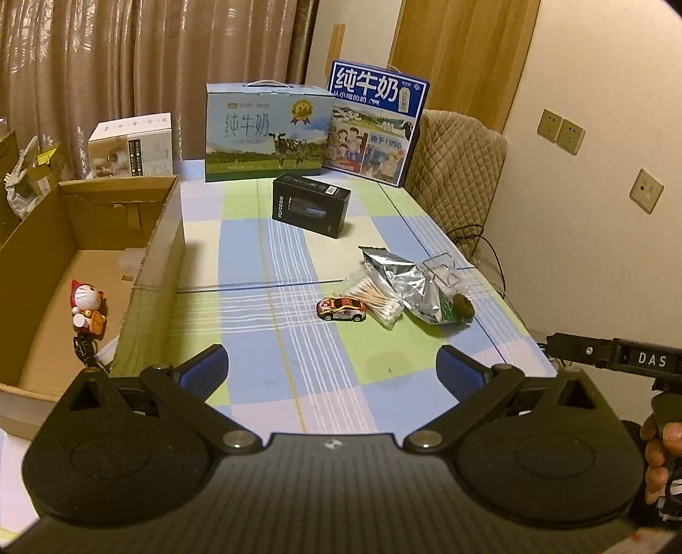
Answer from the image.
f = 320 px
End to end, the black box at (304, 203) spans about 13cm.
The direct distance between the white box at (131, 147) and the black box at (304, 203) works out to 37cm.
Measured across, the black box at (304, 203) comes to 8cm.
